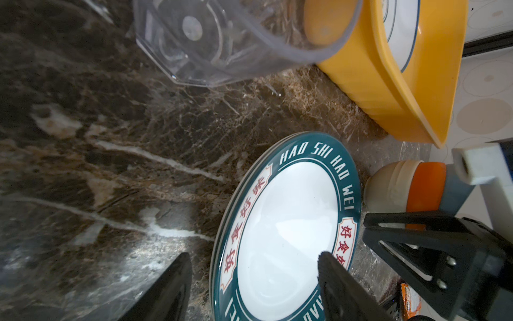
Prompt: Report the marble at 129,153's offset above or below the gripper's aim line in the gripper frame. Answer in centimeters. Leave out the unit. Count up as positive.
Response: 4.4

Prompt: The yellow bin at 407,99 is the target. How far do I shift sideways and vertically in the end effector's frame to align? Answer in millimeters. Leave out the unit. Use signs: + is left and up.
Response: (-147, 60)

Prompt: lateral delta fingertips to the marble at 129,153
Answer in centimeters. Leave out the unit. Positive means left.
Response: 7.1

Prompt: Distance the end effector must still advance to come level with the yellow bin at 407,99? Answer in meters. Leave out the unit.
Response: 0.113

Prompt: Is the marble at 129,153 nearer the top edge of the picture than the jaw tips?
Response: yes

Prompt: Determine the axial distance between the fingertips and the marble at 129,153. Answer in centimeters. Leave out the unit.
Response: 3.5

